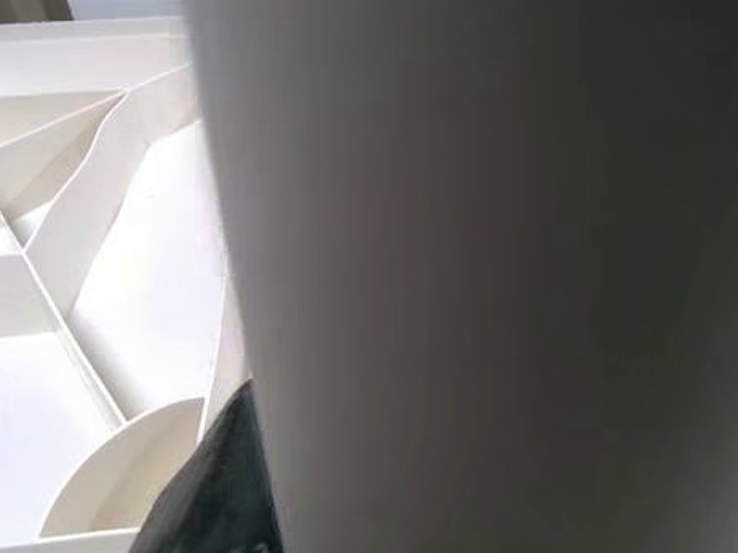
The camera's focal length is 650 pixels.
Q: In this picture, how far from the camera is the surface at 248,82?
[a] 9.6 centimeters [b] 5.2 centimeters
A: b
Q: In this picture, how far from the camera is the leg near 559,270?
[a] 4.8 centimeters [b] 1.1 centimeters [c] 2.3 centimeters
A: a
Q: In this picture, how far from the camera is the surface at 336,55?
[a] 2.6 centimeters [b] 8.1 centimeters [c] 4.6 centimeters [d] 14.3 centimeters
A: c
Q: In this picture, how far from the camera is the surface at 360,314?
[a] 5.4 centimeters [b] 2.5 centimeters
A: a
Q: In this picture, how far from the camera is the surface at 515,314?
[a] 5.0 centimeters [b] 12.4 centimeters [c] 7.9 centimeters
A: a
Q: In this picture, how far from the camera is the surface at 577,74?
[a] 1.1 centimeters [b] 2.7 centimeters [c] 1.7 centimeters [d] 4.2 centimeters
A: d
